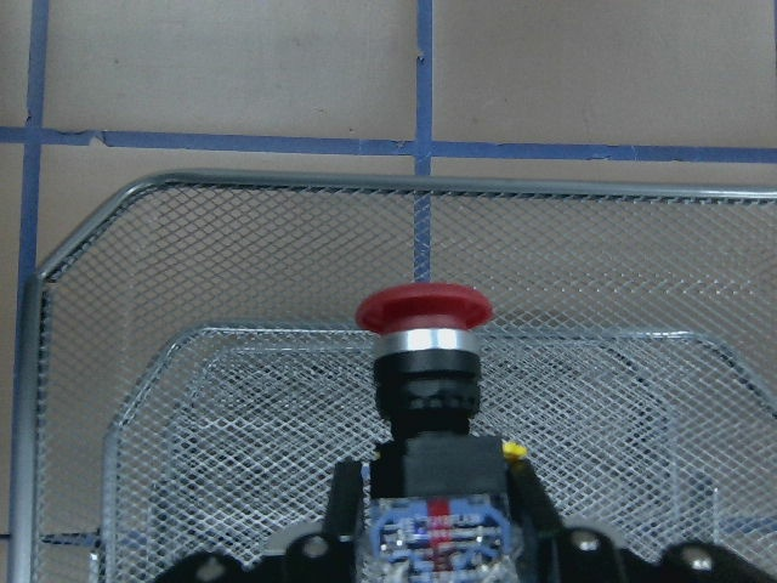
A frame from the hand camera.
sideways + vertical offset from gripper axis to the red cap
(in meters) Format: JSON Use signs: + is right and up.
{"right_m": -0.006, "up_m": 0.054}

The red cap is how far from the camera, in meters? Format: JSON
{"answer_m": 0.165}

